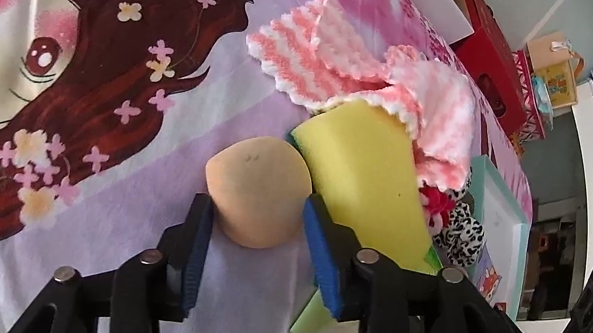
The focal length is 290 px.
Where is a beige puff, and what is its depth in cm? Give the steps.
Position in the image: (258, 181)
Edges: (244, 140), (280, 243)
Span in pixels = √((280 − 244)² + (243 − 140)²) = 109 px
Real span ≈ 4.7 cm
Depth = focal length × real span ÷ span in pixels = 290 × 4.7 ÷ 109 = 12.5 cm
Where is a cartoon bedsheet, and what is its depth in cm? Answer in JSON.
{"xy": [65, 12], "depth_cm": 10.7}
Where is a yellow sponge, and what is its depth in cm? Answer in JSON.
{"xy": [356, 149], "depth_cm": 12.8}
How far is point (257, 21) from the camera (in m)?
0.16
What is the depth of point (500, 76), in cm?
41.0
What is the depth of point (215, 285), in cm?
11.2
